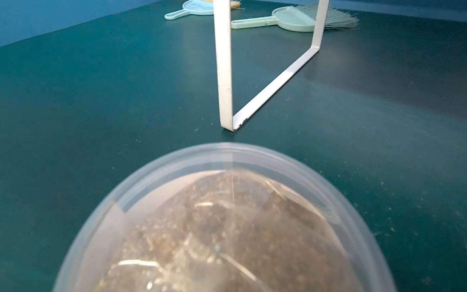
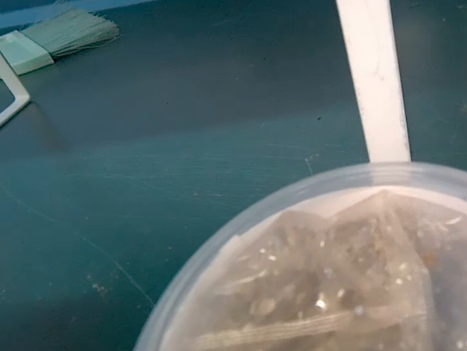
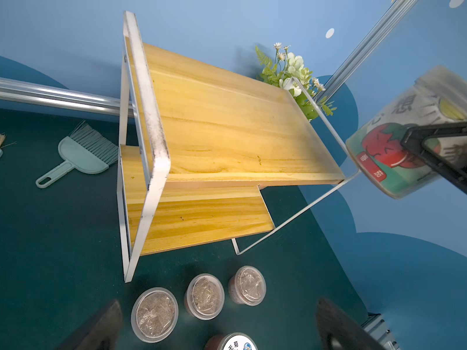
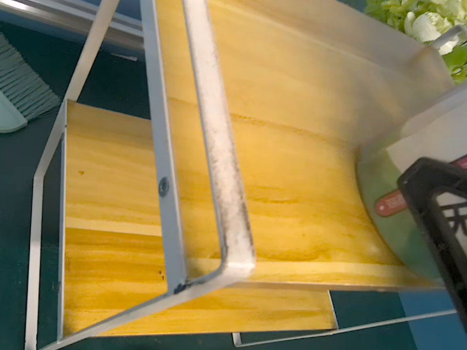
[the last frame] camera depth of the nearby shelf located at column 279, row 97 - 0.20 m.
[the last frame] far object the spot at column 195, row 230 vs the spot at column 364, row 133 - The spot at column 364, row 133.
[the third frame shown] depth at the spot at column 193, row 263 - 0.45 m.
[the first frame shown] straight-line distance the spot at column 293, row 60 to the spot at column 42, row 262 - 0.32 m.
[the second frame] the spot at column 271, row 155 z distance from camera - 0.24 m.
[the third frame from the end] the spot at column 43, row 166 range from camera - 0.32 m.
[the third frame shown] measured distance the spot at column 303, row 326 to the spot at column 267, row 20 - 0.73 m.
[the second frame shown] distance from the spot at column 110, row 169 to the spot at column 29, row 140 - 0.10 m.
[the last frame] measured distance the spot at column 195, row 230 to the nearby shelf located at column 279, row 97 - 0.09 m.
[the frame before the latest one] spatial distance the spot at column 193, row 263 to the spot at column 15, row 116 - 0.53 m.
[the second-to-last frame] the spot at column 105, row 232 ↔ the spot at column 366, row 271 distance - 0.81 m.
